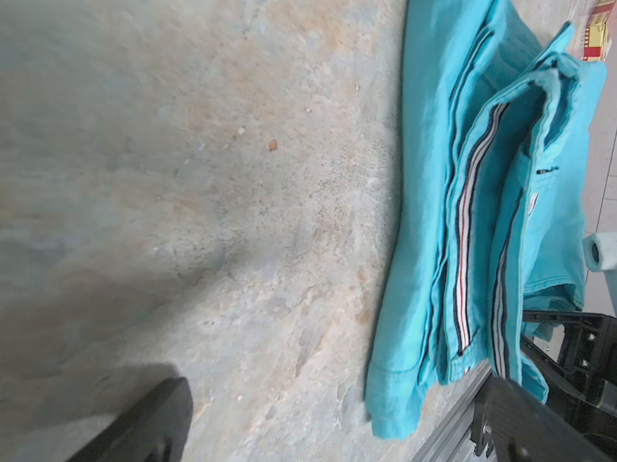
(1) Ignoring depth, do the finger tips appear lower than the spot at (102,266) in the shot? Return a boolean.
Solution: true
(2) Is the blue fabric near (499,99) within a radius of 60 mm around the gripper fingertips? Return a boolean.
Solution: false
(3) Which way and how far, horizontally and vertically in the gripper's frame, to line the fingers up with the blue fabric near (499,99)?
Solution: 73 mm to the right; 57 mm up
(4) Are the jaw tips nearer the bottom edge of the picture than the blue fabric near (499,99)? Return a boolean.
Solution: true
